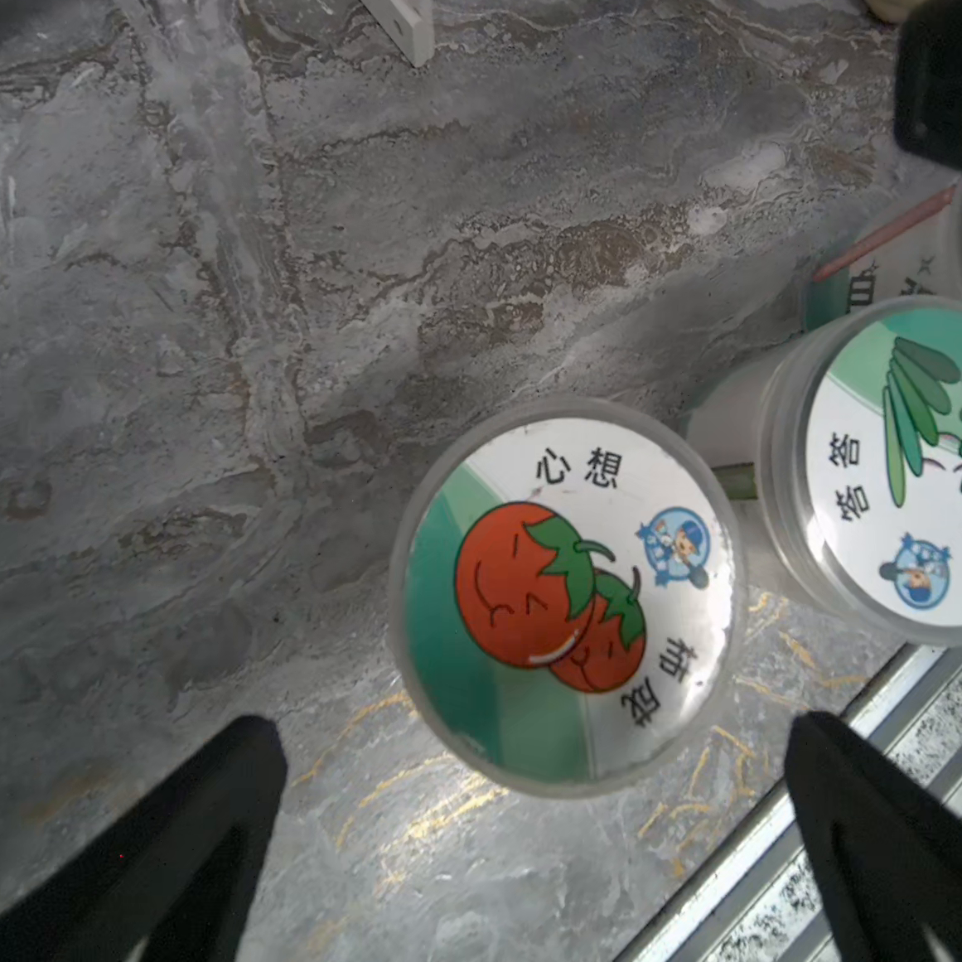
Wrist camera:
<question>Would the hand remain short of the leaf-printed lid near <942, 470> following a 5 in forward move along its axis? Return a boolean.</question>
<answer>False</answer>
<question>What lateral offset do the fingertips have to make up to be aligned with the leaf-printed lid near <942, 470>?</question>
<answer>10.2 cm right</answer>
